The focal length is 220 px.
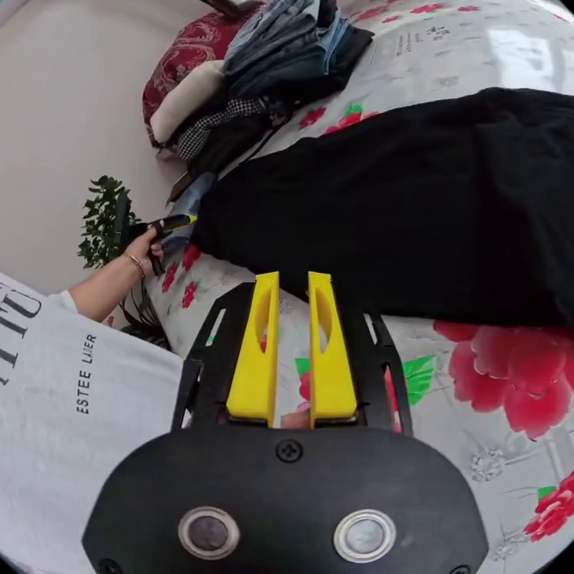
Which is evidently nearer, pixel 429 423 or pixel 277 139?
pixel 429 423

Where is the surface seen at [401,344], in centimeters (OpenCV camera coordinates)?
(14.2, 7.2, 24.6)

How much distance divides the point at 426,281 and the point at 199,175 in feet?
3.590

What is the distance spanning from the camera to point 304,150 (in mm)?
475

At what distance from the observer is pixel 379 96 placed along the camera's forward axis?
0.396 metres

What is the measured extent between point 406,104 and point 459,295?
42.7 cm

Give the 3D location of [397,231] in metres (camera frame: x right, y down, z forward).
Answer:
(0.158, -0.077, 0.283)

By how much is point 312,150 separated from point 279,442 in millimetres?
548

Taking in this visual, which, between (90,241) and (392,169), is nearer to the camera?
(392,169)

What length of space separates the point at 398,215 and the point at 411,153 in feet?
0.411

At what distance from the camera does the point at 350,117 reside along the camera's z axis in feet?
1.465

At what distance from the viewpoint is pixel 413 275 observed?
0.833 feet

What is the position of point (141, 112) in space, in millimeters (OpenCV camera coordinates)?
(-1230, -1472, 1238)

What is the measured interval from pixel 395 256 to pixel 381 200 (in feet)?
0.337

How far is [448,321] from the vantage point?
215 millimetres

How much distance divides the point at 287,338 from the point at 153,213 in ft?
5.891

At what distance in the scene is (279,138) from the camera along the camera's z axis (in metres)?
0.673

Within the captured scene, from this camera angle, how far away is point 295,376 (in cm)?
34.4

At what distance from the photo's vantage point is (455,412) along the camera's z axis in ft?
0.591

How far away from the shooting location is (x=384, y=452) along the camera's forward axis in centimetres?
4.3

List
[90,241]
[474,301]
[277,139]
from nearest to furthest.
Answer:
[474,301], [277,139], [90,241]

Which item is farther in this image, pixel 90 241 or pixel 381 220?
pixel 90 241

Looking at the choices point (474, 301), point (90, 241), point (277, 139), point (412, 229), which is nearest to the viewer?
point (474, 301)
